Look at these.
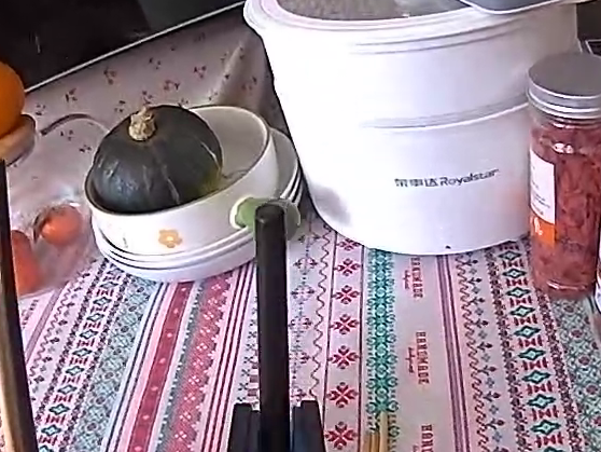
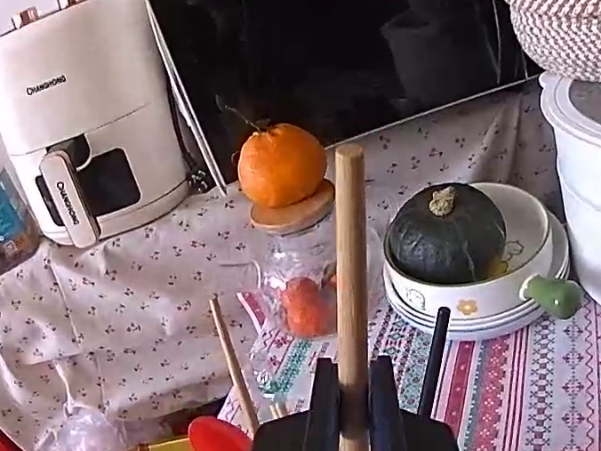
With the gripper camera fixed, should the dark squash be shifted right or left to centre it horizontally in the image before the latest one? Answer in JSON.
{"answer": "right"}

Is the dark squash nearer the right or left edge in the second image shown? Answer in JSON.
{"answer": "right"}

